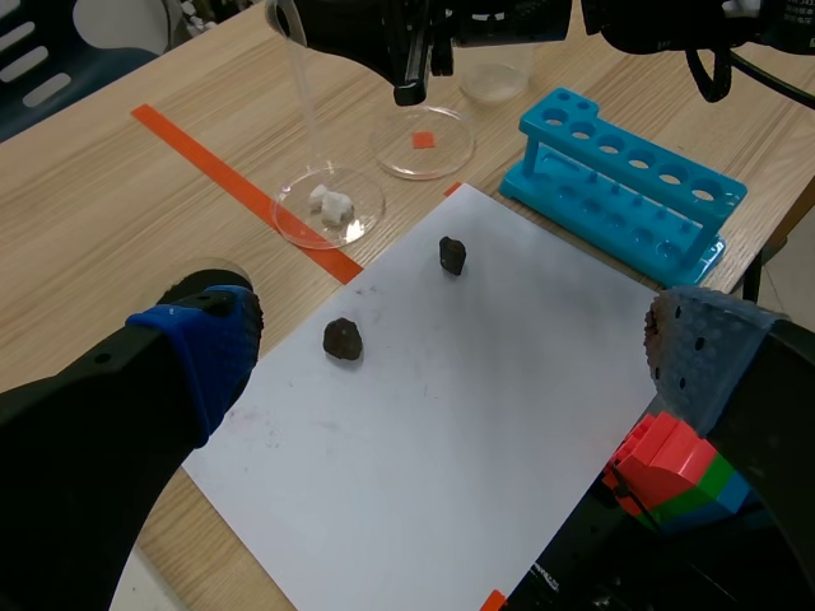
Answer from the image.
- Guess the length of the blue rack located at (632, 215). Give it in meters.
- It comes to about 0.161 meters.
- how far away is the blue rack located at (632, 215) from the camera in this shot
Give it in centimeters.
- 37.1 centimeters, roughly.
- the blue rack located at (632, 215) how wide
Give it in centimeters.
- 7.8 centimeters
